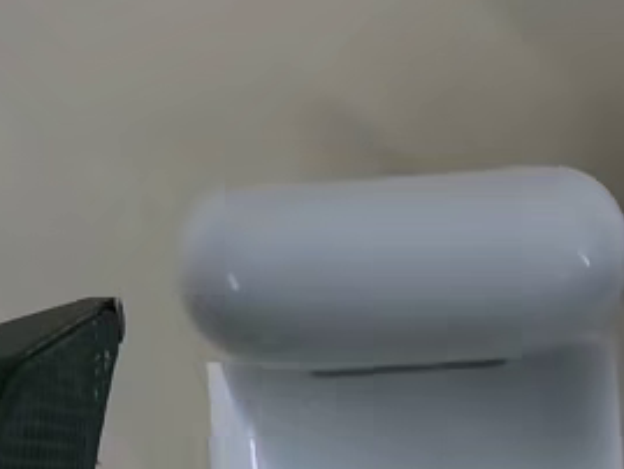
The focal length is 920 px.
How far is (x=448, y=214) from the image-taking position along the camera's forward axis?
8.6cm

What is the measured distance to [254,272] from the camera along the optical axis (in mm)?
87

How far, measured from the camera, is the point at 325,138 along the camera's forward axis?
0.128m

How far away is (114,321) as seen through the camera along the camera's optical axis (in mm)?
101

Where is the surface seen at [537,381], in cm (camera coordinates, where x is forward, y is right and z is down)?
(9.4, 2.4, 1.6)

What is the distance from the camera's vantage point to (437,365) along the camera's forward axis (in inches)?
3.75

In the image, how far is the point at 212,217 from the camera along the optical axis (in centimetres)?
9.0

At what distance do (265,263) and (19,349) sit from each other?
23mm

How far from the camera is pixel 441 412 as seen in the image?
95 mm

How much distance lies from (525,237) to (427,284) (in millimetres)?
10

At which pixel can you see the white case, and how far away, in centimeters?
[418, 368], 9.6 centimeters

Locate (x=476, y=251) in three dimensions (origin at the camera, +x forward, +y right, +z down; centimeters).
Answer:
(8.4, 1.5, 0.2)

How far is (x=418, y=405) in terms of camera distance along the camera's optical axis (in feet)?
0.315

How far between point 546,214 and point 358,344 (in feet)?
0.071
